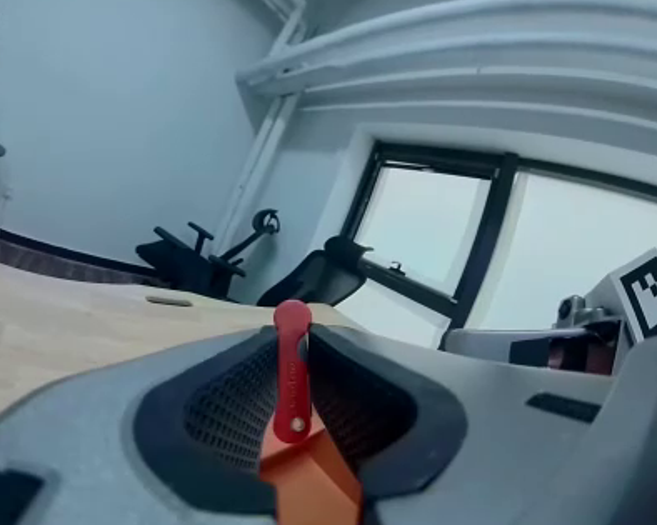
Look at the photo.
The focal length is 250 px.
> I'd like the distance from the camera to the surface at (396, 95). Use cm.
It's roughly 137.1 centimeters from the lens.
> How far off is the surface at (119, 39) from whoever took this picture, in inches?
I'd estimate 35.1 inches.
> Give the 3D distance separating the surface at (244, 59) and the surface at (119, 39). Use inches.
Somewhere around 41.5 inches.
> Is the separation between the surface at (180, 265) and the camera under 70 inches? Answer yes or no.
Yes
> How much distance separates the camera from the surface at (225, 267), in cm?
I'd say 135.4 centimeters.
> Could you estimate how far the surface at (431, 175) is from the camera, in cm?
It's about 153.5 centimeters away.
